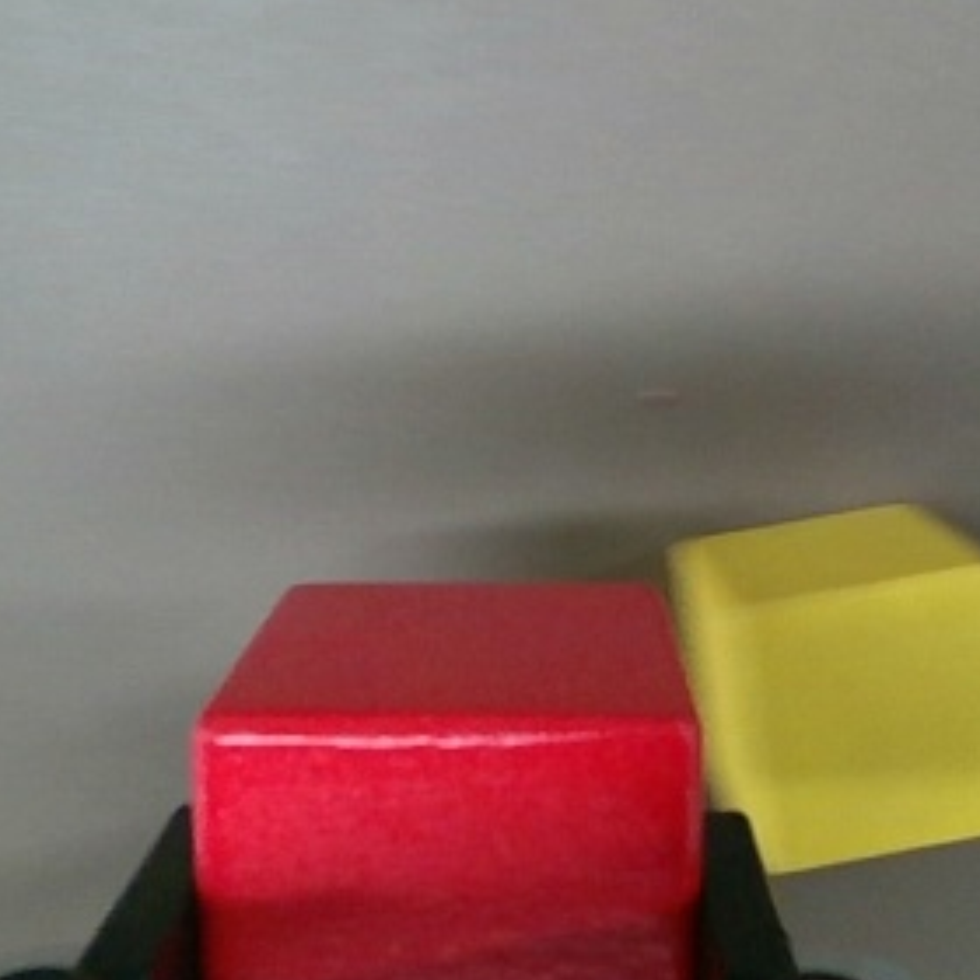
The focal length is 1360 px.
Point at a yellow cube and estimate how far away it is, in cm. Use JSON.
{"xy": [855, 642], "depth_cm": 23.0}
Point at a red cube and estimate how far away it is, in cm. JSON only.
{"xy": [449, 775], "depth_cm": 13.5}
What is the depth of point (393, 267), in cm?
26.5
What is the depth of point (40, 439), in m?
0.26
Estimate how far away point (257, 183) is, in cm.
26.0
